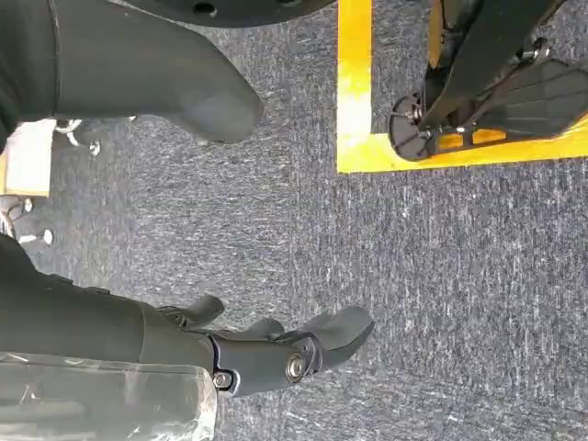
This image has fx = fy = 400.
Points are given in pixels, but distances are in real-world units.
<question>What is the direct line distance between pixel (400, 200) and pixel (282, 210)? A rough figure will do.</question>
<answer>23 cm.</answer>
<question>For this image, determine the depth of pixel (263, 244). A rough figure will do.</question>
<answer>81 cm.</answer>
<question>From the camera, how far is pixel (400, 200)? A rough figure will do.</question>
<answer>66 cm.</answer>
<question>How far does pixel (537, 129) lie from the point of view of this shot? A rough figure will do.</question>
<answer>54 cm.</answer>
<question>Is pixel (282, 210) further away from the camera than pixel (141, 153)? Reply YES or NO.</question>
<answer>NO.</answer>
